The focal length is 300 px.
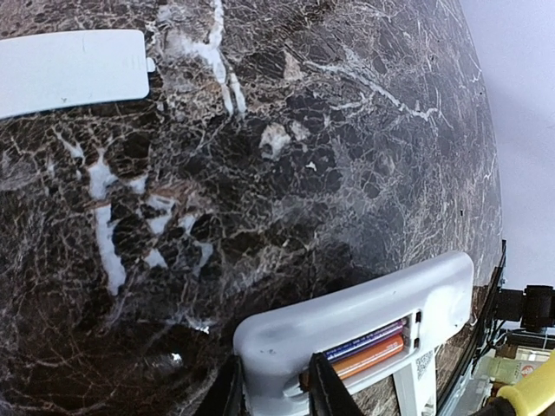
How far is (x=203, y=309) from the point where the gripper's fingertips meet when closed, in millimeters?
32

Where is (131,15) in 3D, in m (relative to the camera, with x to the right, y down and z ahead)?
(-0.046, -0.064, 0.077)

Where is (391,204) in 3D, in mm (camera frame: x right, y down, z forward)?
(75, -3, 173)

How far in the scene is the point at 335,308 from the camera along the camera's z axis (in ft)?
0.336

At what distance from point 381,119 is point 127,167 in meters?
0.147

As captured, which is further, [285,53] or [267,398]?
[285,53]

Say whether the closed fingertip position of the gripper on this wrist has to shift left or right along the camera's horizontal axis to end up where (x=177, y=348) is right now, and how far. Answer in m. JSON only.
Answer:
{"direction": "left", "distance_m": 0.033}

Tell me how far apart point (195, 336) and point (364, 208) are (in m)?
0.107

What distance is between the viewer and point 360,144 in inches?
5.97

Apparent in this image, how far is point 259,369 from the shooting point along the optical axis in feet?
0.284

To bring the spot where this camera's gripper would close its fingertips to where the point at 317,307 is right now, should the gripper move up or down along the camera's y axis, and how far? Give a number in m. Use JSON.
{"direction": "up", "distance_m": 0.019}

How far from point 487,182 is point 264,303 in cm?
46.6

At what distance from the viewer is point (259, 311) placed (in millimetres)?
110

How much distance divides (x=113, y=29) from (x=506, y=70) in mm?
700

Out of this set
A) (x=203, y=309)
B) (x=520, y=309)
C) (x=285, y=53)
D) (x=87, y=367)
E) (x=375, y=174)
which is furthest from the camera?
(x=520, y=309)

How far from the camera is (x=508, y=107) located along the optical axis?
465mm

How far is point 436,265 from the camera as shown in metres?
0.124

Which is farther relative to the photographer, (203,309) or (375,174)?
(375,174)

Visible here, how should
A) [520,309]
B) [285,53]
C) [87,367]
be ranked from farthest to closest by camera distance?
[520,309] > [285,53] > [87,367]

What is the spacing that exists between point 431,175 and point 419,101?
61 millimetres

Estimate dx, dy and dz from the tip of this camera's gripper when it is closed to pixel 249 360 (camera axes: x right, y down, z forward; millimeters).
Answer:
(-9, -5, -5)

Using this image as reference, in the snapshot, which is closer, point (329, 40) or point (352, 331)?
point (352, 331)

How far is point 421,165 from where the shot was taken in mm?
206

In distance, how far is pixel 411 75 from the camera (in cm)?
20.3

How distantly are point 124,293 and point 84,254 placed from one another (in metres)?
0.017

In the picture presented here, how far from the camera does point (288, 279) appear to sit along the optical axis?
119 millimetres

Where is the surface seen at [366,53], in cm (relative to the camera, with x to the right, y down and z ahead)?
(6.0, -9.7, 16.1)
